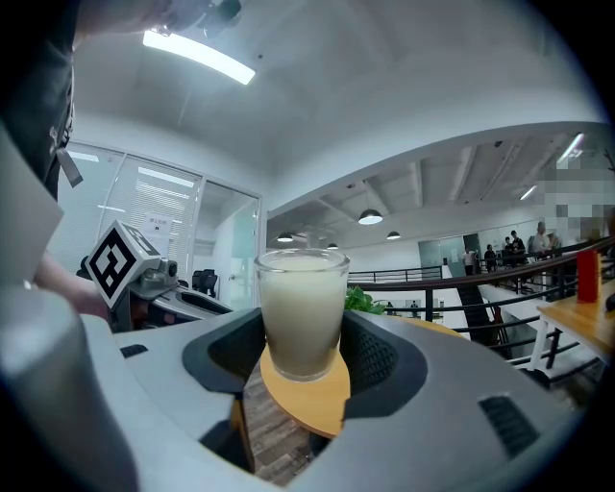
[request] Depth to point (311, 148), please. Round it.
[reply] 79 inches from the camera.
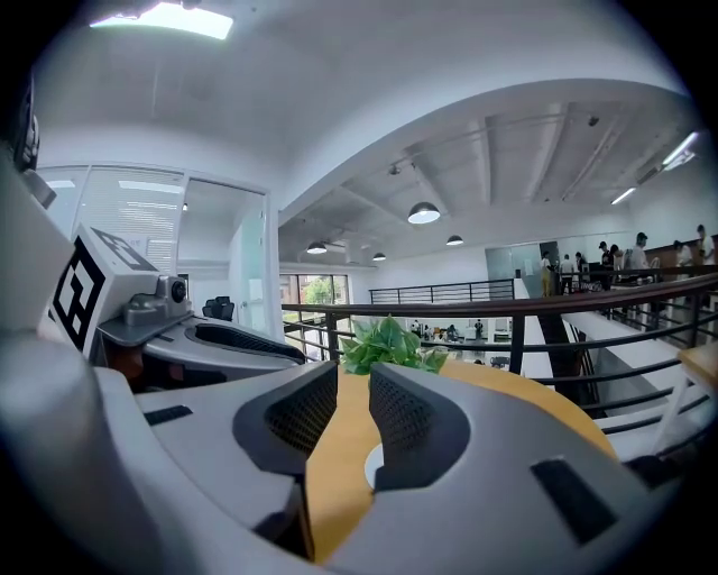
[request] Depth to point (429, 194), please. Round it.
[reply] 156 inches from the camera.
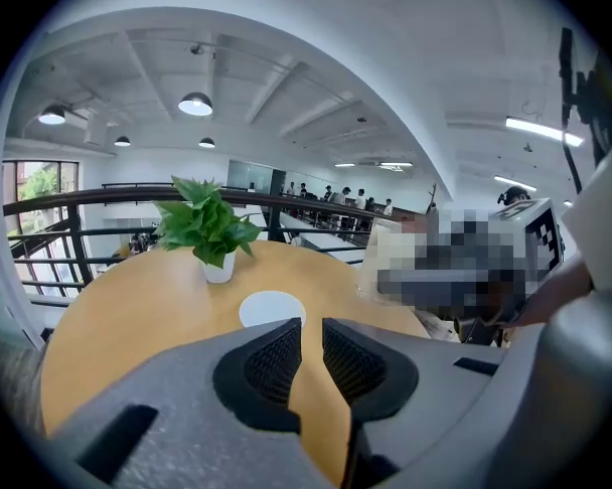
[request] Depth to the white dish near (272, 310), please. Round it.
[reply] 13 inches from the camera.
